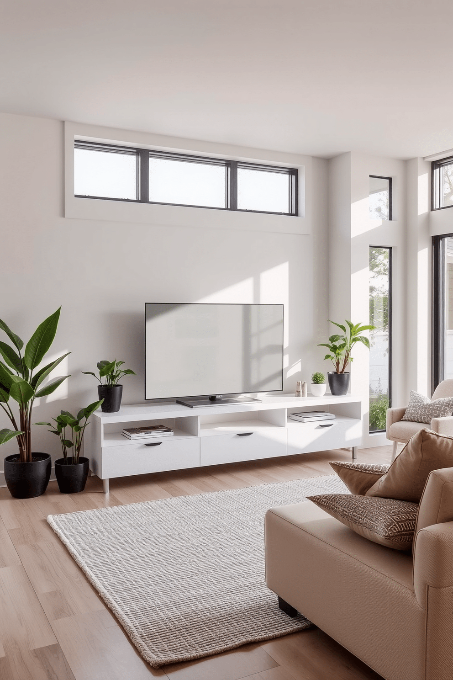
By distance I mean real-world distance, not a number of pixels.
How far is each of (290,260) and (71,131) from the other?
2.27m

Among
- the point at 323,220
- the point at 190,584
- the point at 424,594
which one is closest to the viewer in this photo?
the point at 424,594

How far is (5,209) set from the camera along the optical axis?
4.37 metres

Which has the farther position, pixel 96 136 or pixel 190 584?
pixel 96 136

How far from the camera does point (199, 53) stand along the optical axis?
334cm

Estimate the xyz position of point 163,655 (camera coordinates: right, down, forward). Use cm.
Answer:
(-23, 115, 212)

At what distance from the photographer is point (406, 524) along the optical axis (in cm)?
183

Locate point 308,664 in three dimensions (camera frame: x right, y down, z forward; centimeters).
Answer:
(29, 117, 209)

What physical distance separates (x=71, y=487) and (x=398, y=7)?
11.8 ft

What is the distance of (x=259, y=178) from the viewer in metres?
5.45

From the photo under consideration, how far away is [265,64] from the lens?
137 inches

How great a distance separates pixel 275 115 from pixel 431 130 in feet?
4.56

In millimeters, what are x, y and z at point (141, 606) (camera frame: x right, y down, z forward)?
(-366, 1150, 2494)

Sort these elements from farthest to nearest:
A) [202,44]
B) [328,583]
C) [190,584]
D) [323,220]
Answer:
[323,220], [202,44], [190,584], [328,583]

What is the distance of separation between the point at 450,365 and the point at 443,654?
432cm

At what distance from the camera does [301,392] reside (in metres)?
5.22

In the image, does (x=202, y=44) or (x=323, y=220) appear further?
(x=323, y=220)

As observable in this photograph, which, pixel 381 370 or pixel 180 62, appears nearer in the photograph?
pixel 180 62

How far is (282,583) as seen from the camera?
2320 millimetres

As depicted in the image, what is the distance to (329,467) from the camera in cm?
487

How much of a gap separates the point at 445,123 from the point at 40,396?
12.3 ft

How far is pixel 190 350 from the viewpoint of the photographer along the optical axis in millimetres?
4828

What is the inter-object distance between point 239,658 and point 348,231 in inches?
163
